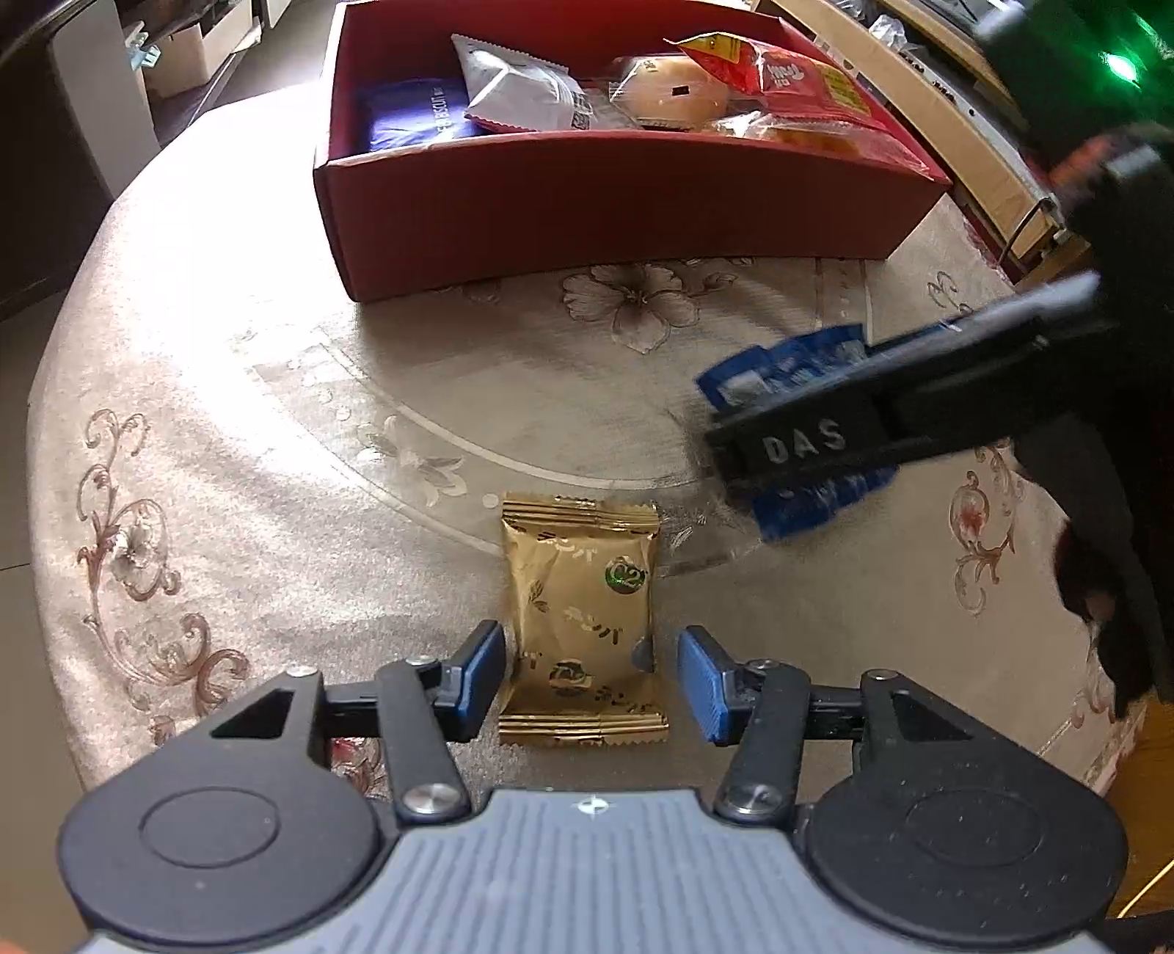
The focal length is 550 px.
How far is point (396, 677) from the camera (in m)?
0.095
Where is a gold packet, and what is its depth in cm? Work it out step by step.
Pixel: (580, 558)
Endpoints: (583, 743), (587, 500)
Span in the image = √((587 - 583)² + (743 - 500)²) = 243 px
Real span ≈ 6.6 cm
Distance = focal length × real span / span in the image = 550 × 6.6 / 243 = 14.9 cm
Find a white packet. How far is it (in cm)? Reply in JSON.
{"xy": [515, 91], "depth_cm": 16.3}
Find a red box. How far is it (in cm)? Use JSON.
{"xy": [486, 207], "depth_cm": 15.7}
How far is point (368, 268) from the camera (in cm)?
16.4
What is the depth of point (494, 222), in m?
0.164
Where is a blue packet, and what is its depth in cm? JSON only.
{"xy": [756, 372], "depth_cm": 17.7}
